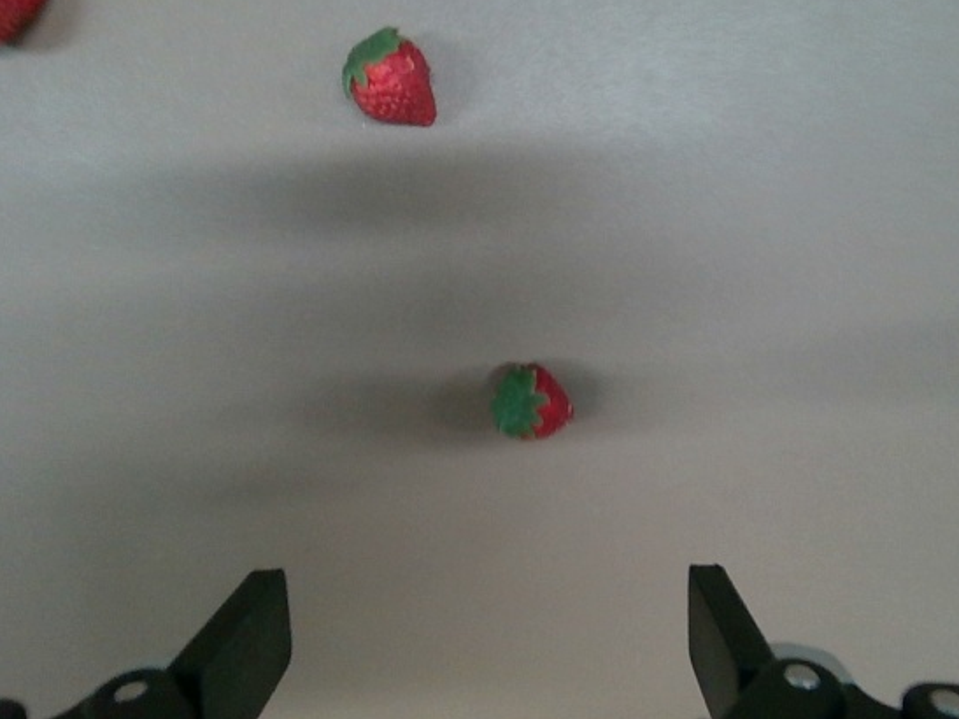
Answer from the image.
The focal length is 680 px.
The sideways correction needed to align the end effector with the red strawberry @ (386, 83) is 41 millimeters left.
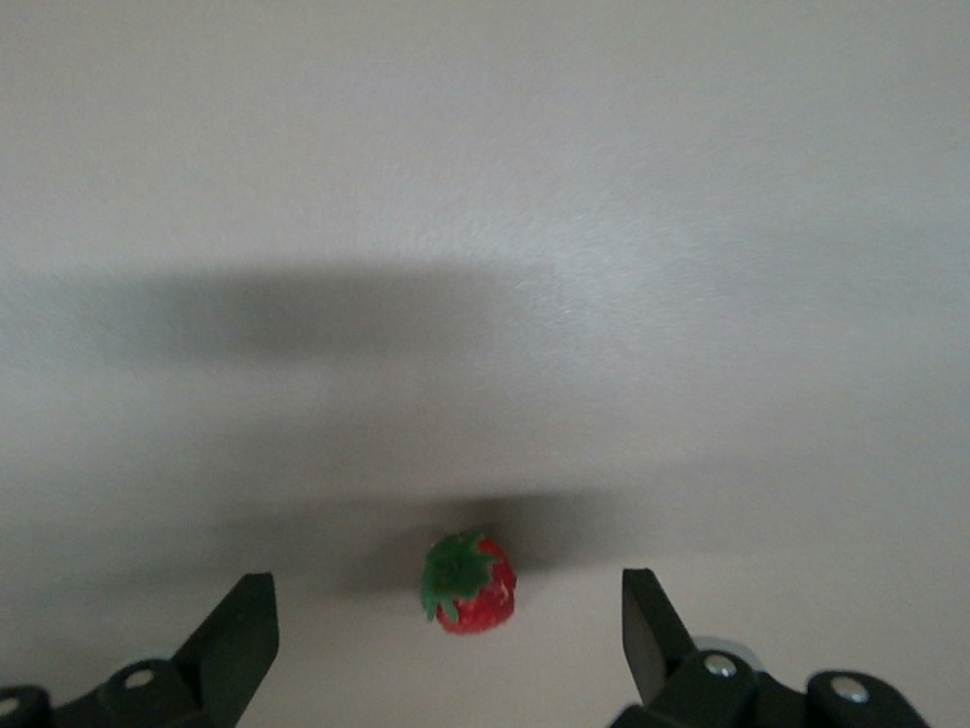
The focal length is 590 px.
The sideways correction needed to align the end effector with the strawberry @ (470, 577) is 5 millimeters right.
